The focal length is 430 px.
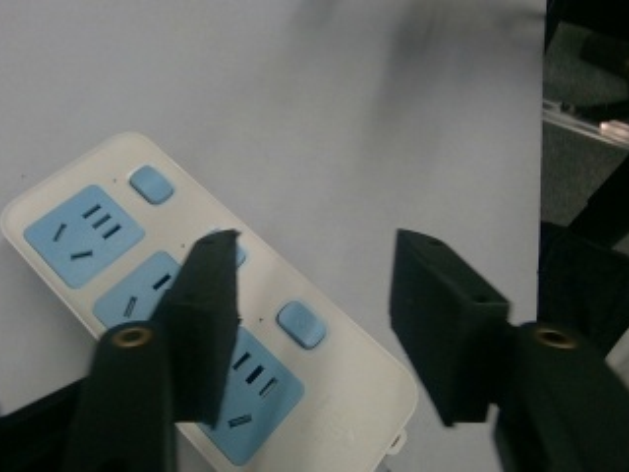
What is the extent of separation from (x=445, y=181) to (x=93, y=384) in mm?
219

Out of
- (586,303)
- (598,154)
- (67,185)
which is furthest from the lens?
(598,154)

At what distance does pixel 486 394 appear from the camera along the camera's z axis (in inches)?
3.15

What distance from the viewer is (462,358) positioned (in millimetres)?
77

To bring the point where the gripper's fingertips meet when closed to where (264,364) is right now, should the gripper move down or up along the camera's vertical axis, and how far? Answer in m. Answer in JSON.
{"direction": "down", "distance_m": 0.038}

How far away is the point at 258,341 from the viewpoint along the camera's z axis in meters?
0.153

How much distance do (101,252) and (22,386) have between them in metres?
0.062

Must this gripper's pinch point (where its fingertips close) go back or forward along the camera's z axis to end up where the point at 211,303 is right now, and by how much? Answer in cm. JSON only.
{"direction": "back", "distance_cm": 4.2}

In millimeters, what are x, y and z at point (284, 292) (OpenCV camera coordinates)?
(-12, 21, 164)

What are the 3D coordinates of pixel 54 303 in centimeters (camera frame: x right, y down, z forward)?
(-11.1, 2.9, 17.2)

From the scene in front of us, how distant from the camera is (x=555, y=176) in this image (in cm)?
114.5

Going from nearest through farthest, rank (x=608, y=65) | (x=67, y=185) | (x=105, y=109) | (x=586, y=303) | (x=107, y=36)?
1. (x=67, y=185)
2. (x=105, y=109)
3. (x=107, y=36)
4. (x=586, y=303)
5. (x=608, y=65)

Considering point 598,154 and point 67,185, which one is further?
point 598,154

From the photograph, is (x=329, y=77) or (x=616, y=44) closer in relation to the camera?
(x=329, y=77)

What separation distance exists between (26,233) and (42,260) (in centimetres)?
1.4

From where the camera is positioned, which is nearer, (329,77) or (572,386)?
(572,386)

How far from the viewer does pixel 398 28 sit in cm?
29.8

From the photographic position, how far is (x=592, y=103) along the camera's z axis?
131.6 cm

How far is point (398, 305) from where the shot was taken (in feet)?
0.340

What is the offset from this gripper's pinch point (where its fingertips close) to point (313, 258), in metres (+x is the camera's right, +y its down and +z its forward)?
(0.000, 0.003, 0.092)

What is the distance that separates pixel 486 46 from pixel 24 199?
30.0 cm

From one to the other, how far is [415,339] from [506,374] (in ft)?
0.068

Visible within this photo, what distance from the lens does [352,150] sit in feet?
0.792

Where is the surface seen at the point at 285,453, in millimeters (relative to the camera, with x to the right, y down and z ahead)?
(-10, 71, 138)

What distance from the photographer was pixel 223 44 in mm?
261

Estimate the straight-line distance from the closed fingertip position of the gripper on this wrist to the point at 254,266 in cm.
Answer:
5.8

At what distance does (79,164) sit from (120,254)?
48 mm
